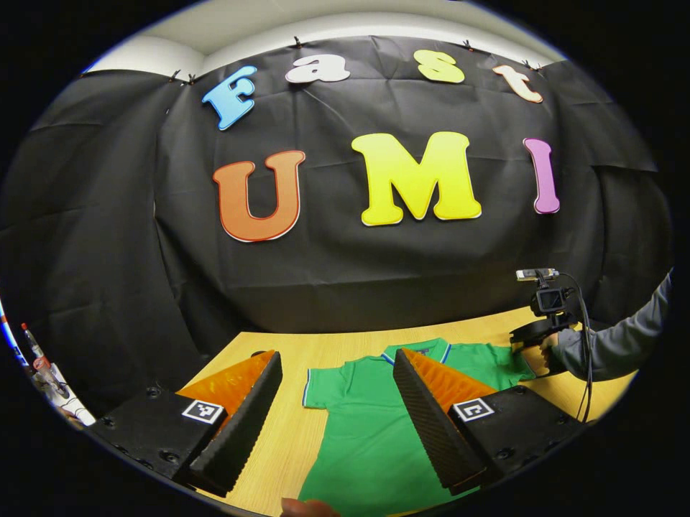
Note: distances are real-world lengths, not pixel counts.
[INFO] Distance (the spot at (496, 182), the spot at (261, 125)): 29.9in
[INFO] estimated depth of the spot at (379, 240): 23.6in
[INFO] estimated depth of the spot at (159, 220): 23.7in
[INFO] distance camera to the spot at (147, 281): 21.5in
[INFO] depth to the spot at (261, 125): 24.2in
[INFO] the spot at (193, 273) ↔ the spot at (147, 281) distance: 7.0in
